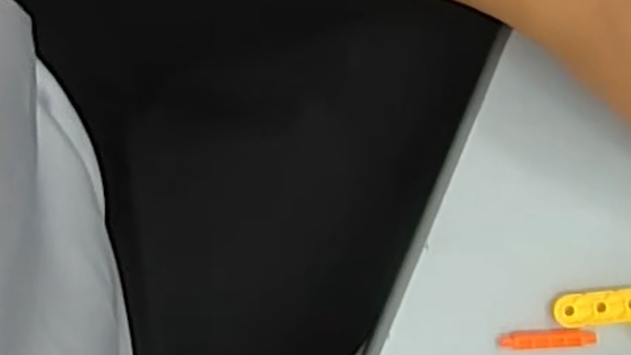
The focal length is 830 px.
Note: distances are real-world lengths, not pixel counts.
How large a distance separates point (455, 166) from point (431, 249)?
0.034m

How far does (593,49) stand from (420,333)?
129 millimetres

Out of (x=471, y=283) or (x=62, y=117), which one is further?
(x=62, y=117)

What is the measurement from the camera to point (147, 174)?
0.437 meters

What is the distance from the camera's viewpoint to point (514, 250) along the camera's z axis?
0.328 m

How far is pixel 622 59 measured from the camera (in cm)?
26.8

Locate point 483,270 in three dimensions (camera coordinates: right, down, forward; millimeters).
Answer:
(67, 37, 329)

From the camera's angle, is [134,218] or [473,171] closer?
[473,171]

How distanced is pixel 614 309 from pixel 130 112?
258 mm

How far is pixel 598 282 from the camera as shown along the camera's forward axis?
1.063ft

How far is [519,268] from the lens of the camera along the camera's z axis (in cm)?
32.7

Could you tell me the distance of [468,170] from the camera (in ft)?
1.077

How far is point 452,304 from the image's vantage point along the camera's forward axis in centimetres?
32.9

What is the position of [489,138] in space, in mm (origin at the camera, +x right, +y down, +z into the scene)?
(69, -15, 325)

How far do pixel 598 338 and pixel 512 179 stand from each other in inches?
2.77

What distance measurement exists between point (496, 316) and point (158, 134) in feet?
0.651

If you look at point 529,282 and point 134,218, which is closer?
point 529,282

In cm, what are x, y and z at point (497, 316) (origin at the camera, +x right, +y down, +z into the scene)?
(7.2, 5.5, 32.8)

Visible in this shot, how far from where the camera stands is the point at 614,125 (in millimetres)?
322

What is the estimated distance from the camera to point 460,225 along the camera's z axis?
33.0 centimetres

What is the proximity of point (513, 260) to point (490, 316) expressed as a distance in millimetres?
23
